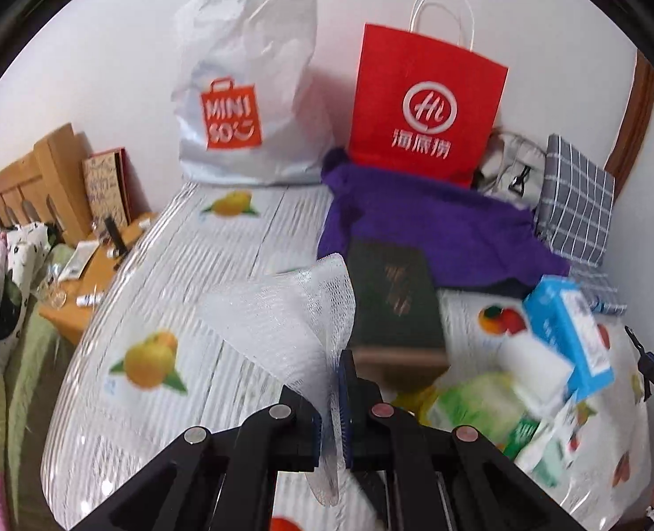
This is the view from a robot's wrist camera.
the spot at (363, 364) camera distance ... 6.9 inches.
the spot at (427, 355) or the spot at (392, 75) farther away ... The spot at (392, 75).
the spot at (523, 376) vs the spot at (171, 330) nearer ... The spot at (523, 376).
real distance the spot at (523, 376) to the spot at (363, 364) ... 6.2 inches.
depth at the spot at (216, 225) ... 13.3 inches.
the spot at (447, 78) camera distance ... 12.0 inches.
